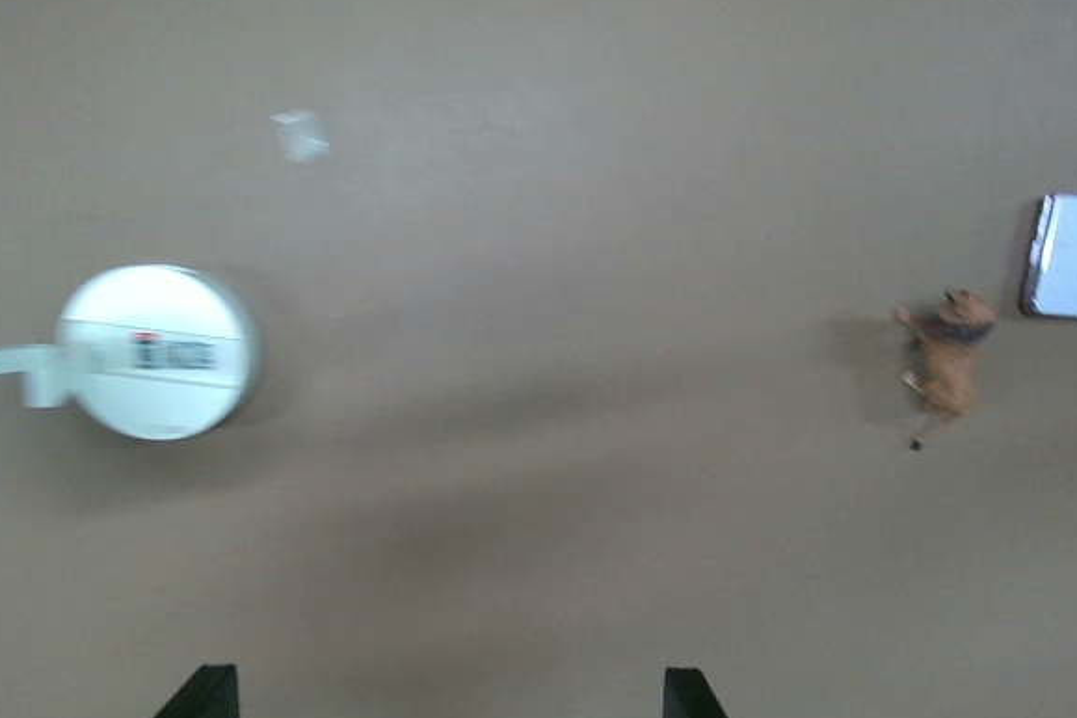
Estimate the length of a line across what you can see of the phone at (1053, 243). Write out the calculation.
Real span ≈ 8.9 cm
Opposite edges: (1053, 194), (1053, 317)
Span in the image = 317 − 194 = 123 px
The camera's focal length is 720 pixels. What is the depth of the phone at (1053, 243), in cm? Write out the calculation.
Distance = focal length × real span / span in the image = 720 × 8.9 / 123 = 52.1 cm
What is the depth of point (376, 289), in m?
0.51
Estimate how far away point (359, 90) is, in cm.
48.2
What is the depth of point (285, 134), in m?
0.49
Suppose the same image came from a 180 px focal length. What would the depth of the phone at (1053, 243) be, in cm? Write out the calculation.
Distance = focal length × real span / span in the image = 180 × 8.9 / 123 = 13.0 cm
